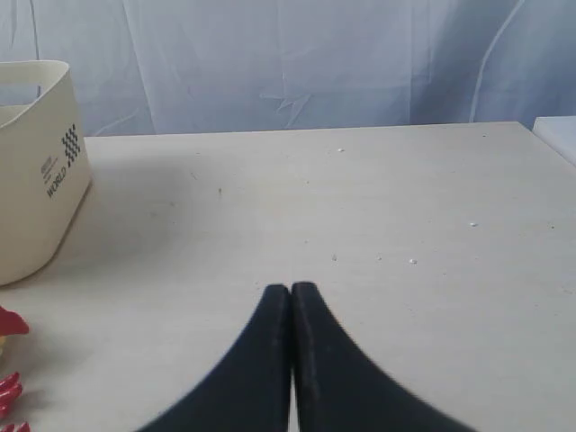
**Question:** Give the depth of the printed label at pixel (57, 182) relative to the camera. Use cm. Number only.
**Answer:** 44.3

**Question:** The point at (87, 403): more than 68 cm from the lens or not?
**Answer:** No.

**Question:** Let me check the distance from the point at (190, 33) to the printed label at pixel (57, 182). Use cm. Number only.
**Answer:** 39.1

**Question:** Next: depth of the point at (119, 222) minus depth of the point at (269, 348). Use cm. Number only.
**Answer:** 40.1

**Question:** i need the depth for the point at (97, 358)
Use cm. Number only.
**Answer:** 33.7

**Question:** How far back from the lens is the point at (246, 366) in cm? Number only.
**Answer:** 7.9

